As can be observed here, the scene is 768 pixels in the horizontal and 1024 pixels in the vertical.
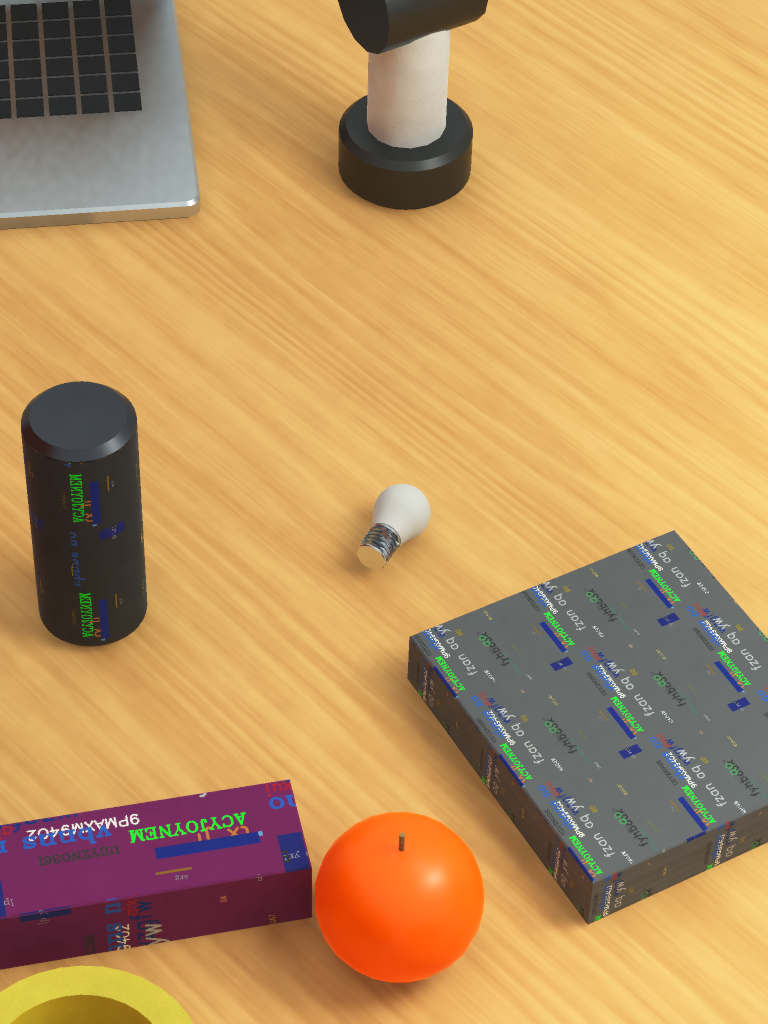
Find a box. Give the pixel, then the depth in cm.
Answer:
(612, 720), 127.3 cm

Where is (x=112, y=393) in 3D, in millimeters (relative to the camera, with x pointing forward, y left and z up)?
(1269, 125, 55)

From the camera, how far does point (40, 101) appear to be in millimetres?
1616

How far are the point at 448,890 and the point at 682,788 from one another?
0.450ft

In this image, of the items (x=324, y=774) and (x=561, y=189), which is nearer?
(x=324, y=774)

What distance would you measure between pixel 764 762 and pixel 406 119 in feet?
1.54

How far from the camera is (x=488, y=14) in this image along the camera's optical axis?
1709 millimetres

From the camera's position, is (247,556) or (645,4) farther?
(645,4)

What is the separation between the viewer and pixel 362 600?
136.4 cm

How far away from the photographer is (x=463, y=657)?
1.30 metres

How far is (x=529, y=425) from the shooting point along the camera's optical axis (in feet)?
4.77

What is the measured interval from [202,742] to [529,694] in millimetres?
156

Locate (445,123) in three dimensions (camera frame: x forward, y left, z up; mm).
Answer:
(1570, -35, 221)

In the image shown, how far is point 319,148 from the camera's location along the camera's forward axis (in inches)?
63.49

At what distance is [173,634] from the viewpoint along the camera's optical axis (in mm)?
1346

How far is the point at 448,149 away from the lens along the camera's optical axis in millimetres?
1559

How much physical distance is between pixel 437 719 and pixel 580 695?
7.3 centimetres

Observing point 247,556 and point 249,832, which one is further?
point 247,556
